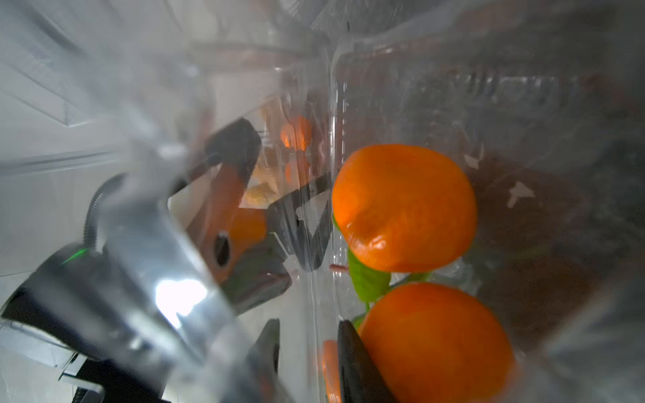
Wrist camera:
The real-world distance between point (482, 95) and point (523, 133) is approximately 2.4 centimeters.
The Euclidean distance from point (110, 165) to point (44, 143) measures 14.0 centimeters.
From the viewpoint of this photo, point (110, 165) is 70.5 centimeters away.
